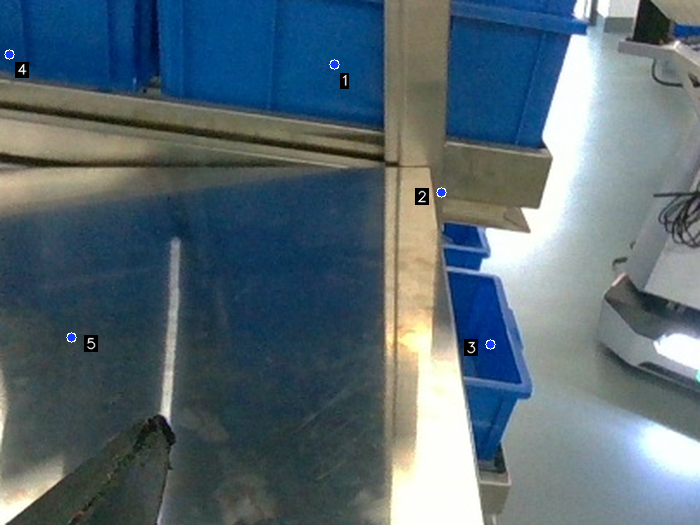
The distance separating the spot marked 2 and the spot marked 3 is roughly 22.2in.
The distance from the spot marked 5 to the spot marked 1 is 17.5in.
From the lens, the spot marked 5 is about 19.2in away.
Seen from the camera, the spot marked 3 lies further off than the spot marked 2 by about 19.4in.
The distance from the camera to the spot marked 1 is 31.1in.
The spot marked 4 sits 33.7in from the camera.
